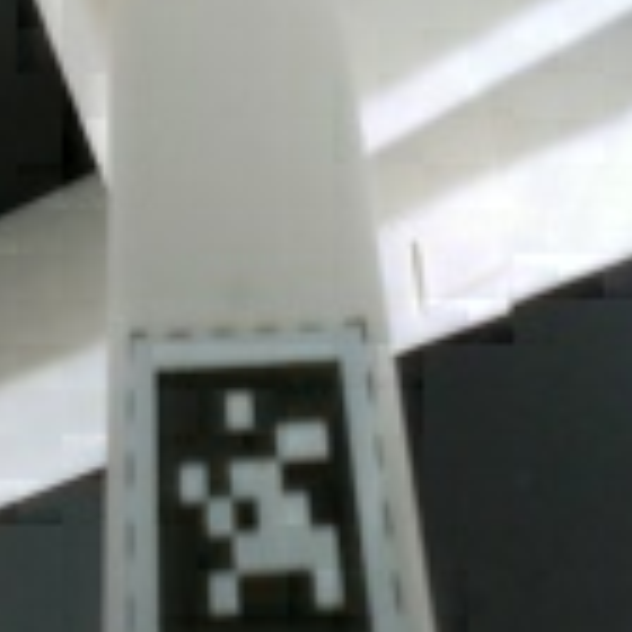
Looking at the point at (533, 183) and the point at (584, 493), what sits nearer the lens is the point at (533, 183).
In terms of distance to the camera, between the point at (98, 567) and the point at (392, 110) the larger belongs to the point at (98, 567).
